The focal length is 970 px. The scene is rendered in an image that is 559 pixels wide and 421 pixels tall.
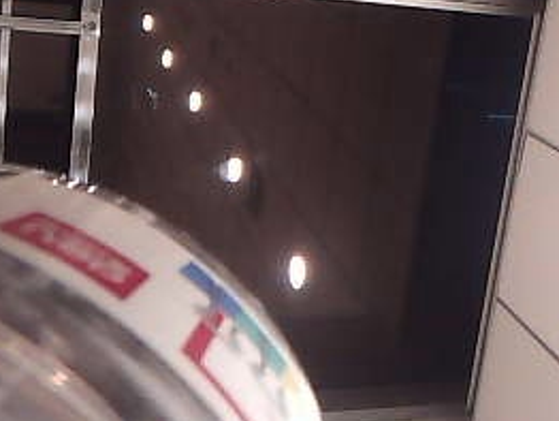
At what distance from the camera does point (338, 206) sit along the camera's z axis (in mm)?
3276

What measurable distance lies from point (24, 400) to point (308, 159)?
10.207ft

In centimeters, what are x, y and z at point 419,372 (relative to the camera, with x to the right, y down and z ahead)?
(50.4, 58.3, 354.0)

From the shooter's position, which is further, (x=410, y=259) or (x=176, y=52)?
(x=410, y=259)

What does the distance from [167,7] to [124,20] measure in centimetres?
12.8

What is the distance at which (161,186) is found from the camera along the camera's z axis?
10.218ft

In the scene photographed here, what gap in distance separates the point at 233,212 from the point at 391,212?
54.4cm

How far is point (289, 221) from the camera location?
3258 mm

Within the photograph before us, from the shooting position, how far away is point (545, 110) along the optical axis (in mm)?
2816

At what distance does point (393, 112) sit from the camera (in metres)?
3.198

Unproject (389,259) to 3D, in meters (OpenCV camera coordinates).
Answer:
(0.381, 0.173, 3.395)

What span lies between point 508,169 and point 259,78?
839mm

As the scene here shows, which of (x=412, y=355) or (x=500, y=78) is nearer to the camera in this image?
(x=500, y=78)

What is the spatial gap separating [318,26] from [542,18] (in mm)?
703

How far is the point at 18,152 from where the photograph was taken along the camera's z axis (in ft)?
9.765

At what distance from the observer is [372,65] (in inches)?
122.81

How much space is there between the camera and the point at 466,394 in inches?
133.33

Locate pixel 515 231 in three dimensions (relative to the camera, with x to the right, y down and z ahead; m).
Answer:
(0.730, 0.071, 2.978)

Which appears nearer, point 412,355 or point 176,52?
point 176,52

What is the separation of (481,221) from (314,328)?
0.689 m

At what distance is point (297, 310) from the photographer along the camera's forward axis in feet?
11.101
